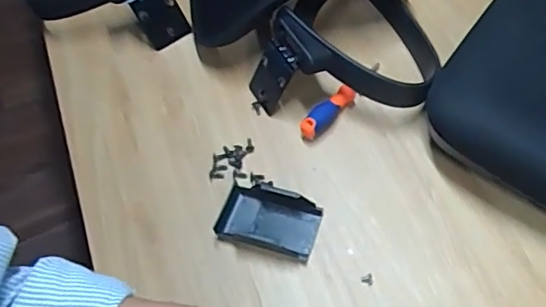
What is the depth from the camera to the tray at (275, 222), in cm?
71.5
